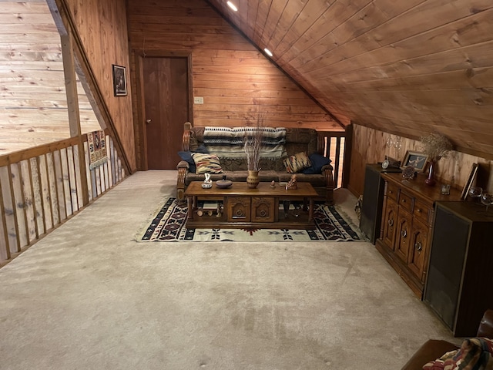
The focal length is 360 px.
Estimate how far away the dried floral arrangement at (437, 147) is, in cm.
282.2
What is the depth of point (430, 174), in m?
2.854
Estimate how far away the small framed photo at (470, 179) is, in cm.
240.6
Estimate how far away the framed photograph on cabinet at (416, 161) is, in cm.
332.6
